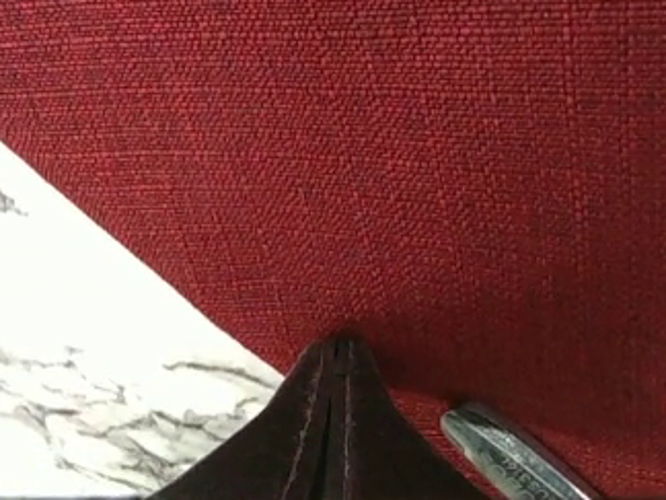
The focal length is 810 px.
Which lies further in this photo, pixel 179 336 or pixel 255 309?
pixel 179 336

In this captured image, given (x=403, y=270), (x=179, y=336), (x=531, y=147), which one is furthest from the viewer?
(x=179, y=336)

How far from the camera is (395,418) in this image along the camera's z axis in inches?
4.11

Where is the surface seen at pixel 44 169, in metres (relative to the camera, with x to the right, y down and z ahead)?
(-0.057, -0.016, 0.163)

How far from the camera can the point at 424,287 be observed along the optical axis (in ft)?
0.43

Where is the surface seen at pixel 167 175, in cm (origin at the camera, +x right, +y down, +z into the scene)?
(-2.9, -1.3, 14.6)

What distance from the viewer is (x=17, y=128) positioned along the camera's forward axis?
15.9 cm

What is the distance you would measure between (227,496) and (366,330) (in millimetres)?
68

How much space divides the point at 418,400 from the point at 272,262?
0.04 meters

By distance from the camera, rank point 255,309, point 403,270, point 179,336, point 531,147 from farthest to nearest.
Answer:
point 179,336, point 255,309, point 403,270, point 531,147

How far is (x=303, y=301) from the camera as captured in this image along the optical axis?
0.15 m

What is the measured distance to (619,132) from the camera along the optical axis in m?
0.10

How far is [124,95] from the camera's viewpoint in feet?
0.46

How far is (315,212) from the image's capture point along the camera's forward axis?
0.440 feet

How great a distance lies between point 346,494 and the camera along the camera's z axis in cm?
8.1

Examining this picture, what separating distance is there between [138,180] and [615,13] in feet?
0.30

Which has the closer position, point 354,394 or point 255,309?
point 354,394

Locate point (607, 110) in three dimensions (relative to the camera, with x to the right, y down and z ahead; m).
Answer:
(0.034, -0.017, 0.098)

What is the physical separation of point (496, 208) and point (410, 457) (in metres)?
0.04

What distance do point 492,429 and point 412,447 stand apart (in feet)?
0.17

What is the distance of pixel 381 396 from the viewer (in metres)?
0.11

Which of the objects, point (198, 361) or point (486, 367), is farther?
point (198, 361)

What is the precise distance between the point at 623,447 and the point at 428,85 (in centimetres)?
6.8
